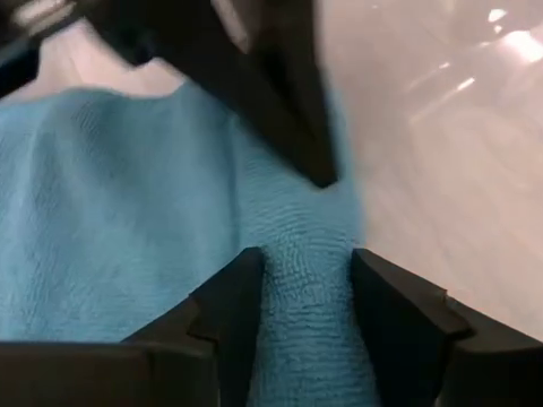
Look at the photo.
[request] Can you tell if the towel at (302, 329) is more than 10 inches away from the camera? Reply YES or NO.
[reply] NO
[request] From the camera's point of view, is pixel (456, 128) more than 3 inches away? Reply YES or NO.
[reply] YES
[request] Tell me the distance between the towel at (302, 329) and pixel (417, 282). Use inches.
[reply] 1.4
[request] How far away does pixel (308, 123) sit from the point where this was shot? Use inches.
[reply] 4.6
